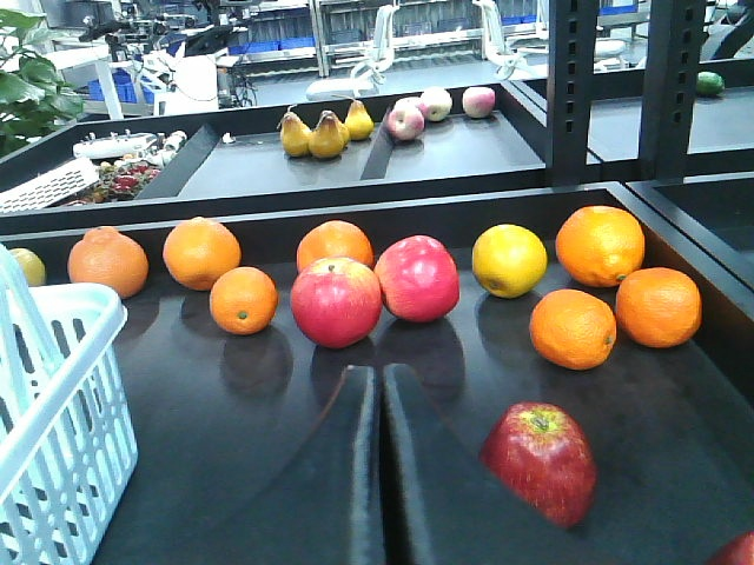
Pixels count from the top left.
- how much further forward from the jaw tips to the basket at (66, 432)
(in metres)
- 0.199 m
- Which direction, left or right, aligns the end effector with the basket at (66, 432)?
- Left
